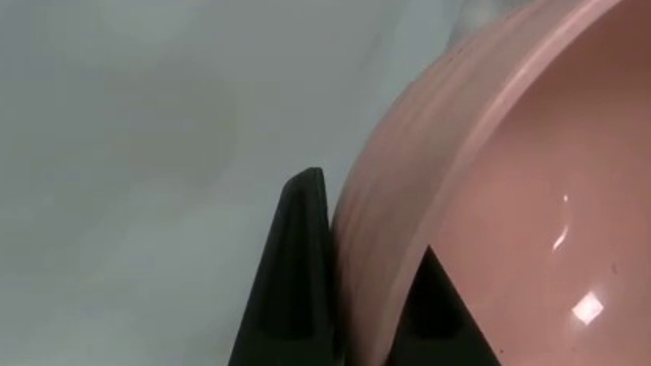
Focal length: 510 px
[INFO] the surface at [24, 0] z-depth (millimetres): 137
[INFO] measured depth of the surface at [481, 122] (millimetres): 73
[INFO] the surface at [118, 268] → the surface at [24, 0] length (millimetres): 144
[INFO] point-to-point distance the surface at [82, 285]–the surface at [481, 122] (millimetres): 220
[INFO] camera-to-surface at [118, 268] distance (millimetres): 246
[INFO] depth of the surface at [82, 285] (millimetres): 235
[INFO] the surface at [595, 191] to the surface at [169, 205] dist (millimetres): 178
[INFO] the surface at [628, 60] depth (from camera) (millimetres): 125
